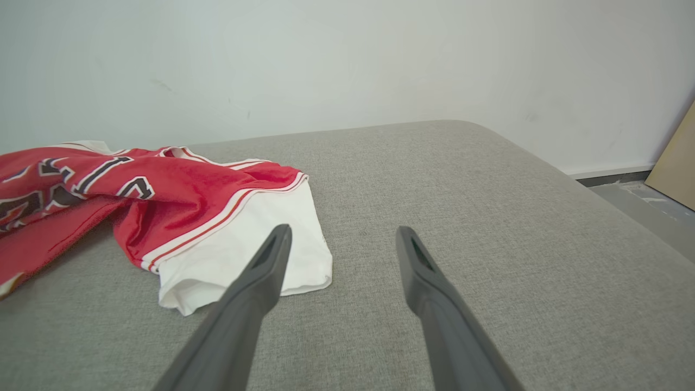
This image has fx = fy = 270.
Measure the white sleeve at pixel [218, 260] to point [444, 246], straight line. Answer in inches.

7.4 inches

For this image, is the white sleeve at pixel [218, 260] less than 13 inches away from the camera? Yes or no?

yes

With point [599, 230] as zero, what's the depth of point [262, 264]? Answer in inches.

-6.4 inches

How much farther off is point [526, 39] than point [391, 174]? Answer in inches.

12.2 inches

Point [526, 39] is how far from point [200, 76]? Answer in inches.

30.1 inches

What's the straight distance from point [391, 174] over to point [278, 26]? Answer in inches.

17.1 inches

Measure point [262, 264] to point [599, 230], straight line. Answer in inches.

12.4 inches

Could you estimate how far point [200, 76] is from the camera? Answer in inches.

22.4 inches

